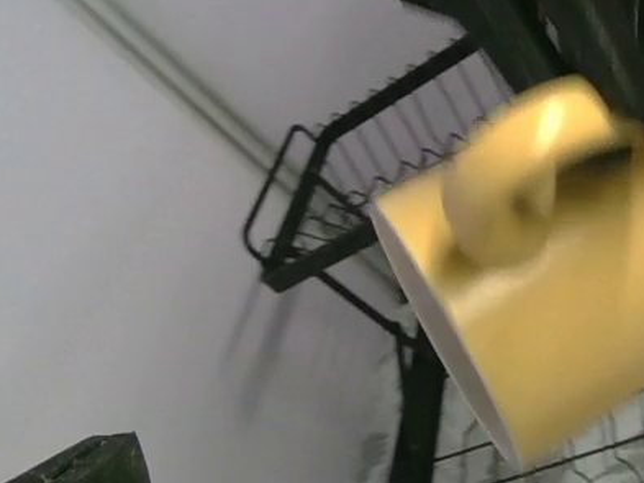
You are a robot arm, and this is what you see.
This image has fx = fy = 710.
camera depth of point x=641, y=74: 12.3 cm
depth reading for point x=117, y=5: 74.1 cm
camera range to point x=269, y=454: 66.4 cm
